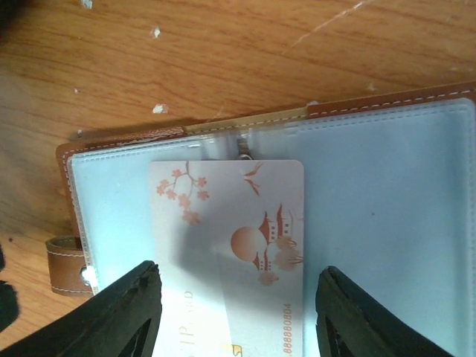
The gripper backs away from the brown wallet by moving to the right.
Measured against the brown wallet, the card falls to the right in the image.
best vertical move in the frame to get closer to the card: up
